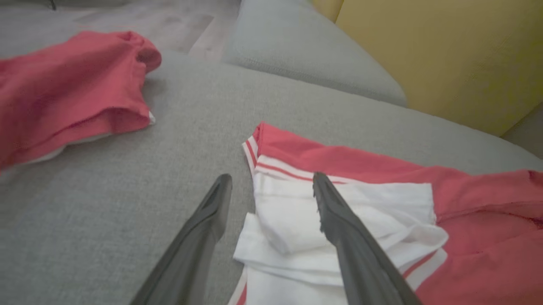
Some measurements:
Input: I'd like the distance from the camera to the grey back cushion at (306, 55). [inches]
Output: 21.9 inches.
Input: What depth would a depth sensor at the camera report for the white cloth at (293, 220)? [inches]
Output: 5.6 inches.
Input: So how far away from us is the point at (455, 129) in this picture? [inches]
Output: 15.5 inches.
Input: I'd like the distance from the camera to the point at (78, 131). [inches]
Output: 5.8 inches.
